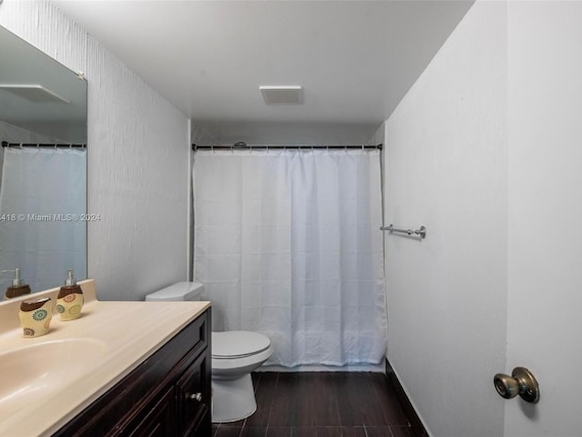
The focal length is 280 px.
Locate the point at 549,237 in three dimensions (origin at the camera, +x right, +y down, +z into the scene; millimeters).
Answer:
(491, 37, 528)

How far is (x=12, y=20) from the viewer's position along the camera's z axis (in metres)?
0.98

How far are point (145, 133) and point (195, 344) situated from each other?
4.17ft

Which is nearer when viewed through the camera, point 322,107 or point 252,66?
point 252,66

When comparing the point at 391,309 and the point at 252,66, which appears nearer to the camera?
the point at 252,66

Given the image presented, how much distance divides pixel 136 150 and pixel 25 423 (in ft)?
4.65

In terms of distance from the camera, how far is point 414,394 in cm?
167

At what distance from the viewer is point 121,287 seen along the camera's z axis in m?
1.49

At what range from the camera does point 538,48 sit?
59cm

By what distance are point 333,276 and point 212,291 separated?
1.00m

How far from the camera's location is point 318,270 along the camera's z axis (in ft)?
7.59

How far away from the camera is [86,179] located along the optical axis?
1.26 metres

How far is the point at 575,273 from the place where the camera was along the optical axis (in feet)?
1.55

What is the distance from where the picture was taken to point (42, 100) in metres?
1.10

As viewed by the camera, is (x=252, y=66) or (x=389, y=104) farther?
(x=389, y=104)

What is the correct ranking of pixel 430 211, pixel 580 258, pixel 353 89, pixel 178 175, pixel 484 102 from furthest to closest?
pixel 178 175, pixel 353 89, pixel 430 211, pixel 484 102, pixel 580 258

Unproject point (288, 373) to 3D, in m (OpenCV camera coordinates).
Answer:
(-0.01, 1.25, 2.29)

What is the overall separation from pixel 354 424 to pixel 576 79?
6.33 ft

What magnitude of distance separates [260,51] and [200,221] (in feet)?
4.59

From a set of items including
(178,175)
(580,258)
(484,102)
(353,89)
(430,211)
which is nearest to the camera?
(580,258)

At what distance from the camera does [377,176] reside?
2.33m

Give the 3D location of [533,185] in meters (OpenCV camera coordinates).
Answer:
(0.51, -0.07, 0.59)

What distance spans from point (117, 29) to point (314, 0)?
87cm
